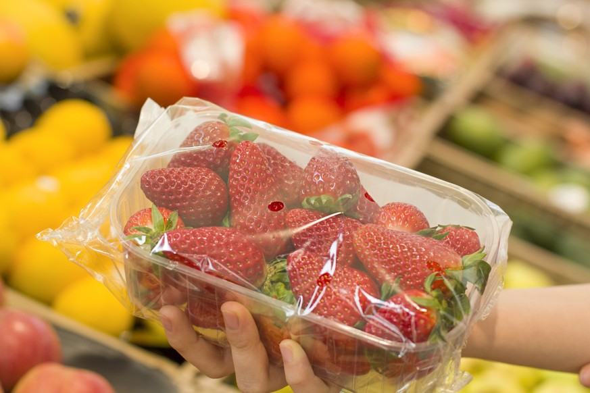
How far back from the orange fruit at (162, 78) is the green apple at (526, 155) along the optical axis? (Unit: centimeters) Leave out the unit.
20.1
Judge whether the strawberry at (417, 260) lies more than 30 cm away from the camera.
Yes.
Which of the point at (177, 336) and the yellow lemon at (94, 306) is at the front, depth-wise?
point at (177, 336)
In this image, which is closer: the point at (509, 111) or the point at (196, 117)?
point at (196, 117)
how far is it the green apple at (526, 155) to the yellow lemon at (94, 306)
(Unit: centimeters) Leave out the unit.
58.5
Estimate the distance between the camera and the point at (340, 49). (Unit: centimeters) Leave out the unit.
94.8
